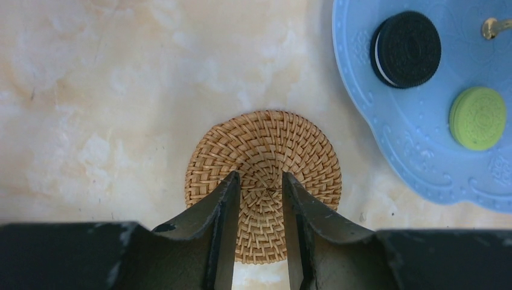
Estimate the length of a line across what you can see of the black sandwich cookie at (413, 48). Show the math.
True size: about 4.7 cm
Endpoints: (370, 58), (440, 42)
Apparent size = sqrt((440 - 370)^2 + (58 - 42)^2) = 72 px
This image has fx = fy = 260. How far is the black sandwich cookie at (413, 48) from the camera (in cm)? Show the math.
Depth = focal length * true size / apparent size = 260 * 4.7 / 72 = 17.0 cm
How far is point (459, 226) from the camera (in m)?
0.206
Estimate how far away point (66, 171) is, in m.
0.139
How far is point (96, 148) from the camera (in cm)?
14.1
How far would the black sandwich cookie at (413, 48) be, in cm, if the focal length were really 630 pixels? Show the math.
Depth = focal length * true size / apparent size = 630 * 4.7 / 72 = 41.1 cm
